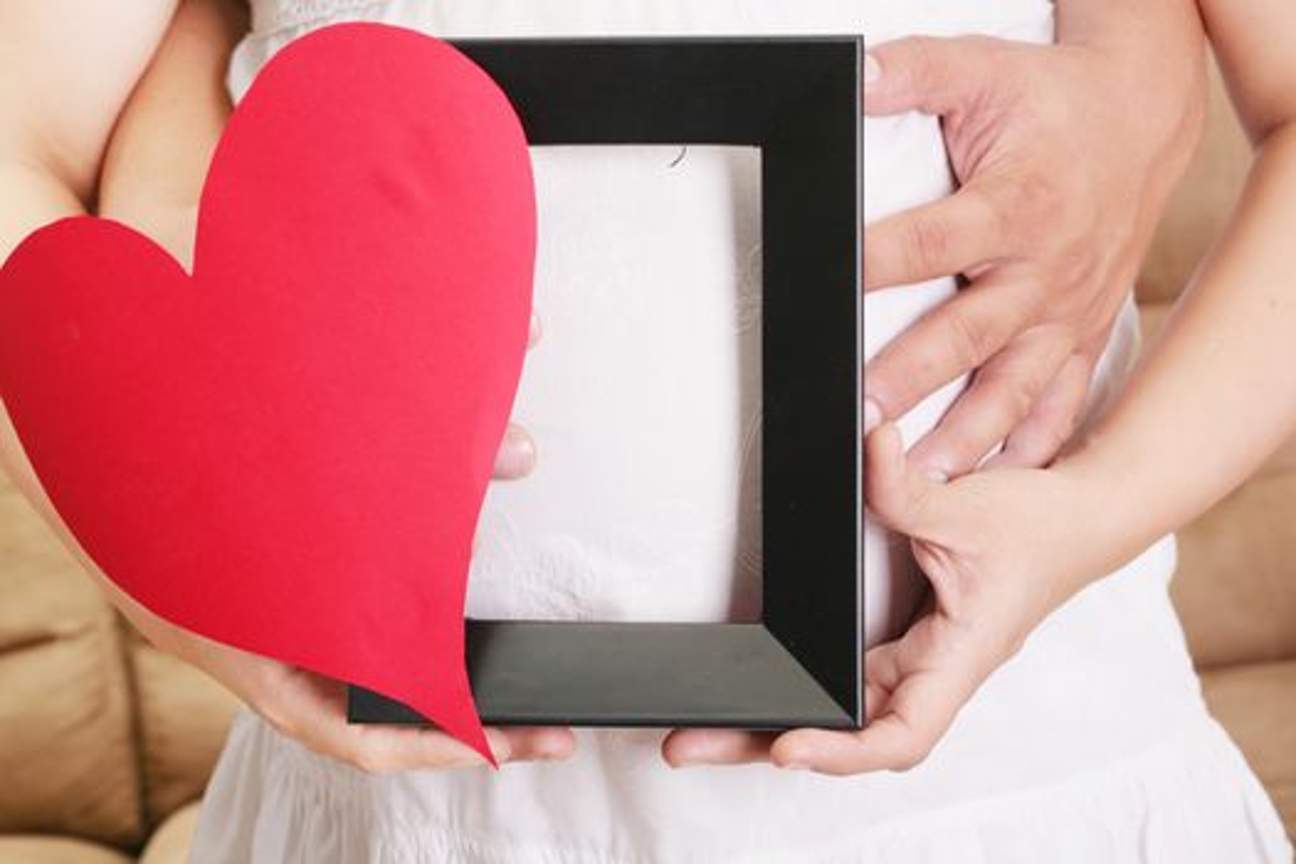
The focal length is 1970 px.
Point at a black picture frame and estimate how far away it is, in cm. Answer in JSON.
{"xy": [793, 393], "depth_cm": 76.8}
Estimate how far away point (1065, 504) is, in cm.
82.3
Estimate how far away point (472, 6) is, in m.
0.839
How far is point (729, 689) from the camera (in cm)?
74.6
